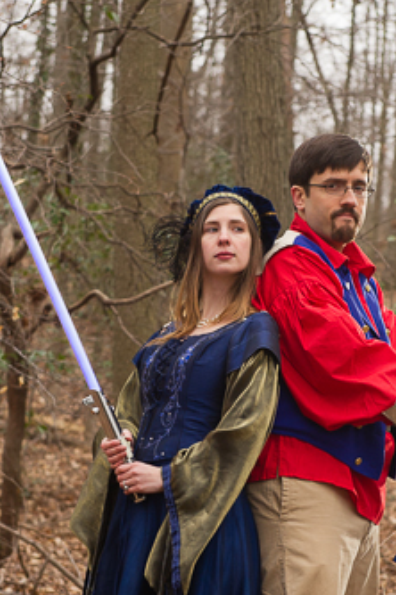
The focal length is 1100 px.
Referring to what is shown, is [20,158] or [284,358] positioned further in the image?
[20,158]

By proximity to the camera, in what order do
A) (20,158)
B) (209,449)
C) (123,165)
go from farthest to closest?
(123,165) → (20,158) → (209,449)

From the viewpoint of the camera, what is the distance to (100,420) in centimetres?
296

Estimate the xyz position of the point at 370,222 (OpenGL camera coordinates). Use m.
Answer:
(1.98, 0.86, -12.62)

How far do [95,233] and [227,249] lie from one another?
197 inches

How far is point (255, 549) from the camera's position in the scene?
3003 millimetres

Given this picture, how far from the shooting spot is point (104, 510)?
316 centimetres

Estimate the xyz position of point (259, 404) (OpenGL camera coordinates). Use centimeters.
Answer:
(16, -28, -290)

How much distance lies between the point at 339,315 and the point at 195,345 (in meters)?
0.42

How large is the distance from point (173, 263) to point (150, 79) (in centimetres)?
448

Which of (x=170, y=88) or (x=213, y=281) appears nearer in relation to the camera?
(x=213, y=281)

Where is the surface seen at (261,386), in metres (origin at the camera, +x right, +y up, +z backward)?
(0.17, -0.24, -2.91)

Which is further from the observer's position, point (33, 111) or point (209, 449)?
point (33, 111)

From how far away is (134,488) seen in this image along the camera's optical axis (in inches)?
116

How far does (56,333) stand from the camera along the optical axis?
8050 mm

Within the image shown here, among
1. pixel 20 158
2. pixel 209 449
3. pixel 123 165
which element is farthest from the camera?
pixel 123 165

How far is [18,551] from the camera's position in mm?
7030

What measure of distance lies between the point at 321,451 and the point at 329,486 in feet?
0.32

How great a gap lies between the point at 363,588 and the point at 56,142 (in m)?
4.81

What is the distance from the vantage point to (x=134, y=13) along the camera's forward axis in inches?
260

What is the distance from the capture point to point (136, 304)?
759cm

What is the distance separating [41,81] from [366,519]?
5.54 metres

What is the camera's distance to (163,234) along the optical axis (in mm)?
3372
